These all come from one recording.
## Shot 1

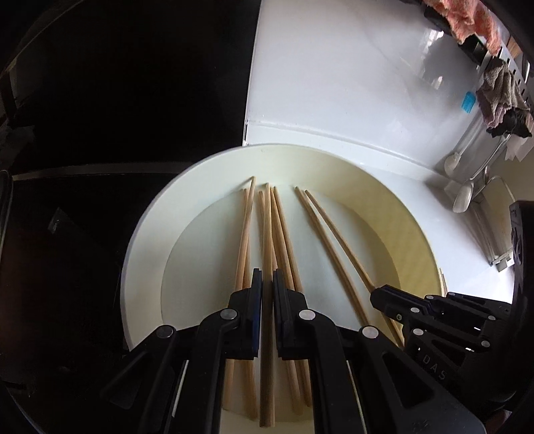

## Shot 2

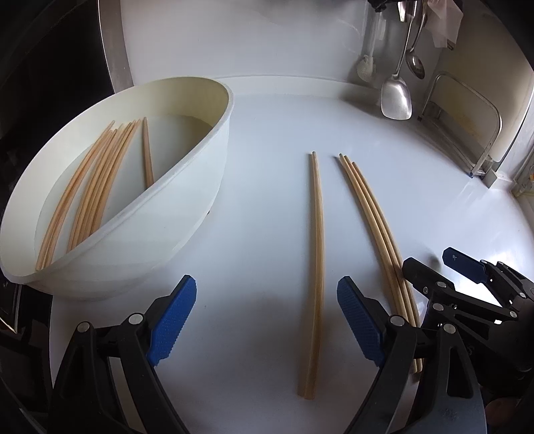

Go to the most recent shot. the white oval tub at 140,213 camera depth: 3.1 inches
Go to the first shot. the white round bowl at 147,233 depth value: 5.6 inches
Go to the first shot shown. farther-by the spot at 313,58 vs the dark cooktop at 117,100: 1.7 inches
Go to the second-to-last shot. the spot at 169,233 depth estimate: 6.9 inches
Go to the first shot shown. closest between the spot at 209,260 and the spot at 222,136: the spot at 209,260
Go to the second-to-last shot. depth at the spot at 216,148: 10.0 inches
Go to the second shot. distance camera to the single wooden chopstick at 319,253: 6.0 inches
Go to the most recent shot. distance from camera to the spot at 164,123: 8.8 inches
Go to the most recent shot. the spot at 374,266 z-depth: 5.8 inches
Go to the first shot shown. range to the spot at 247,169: 8.5 inches
